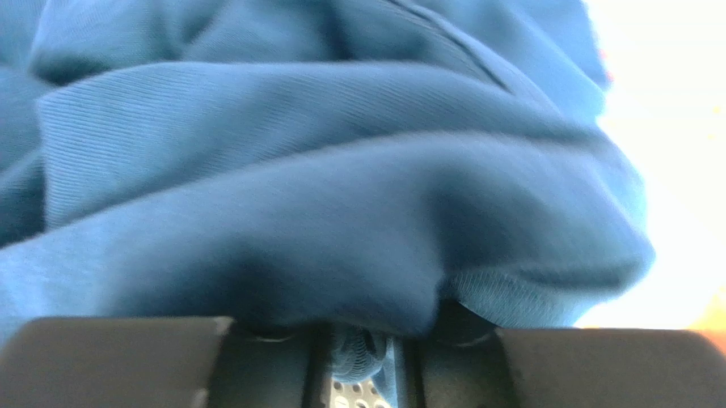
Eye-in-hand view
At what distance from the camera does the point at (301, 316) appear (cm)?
7.1 cm

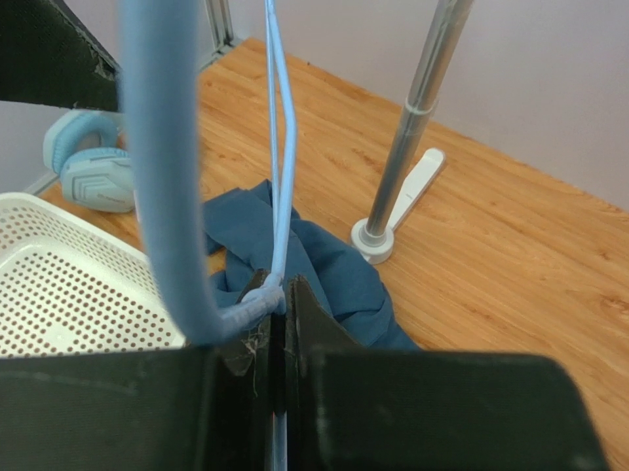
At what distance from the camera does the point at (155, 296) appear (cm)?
52.7 cm

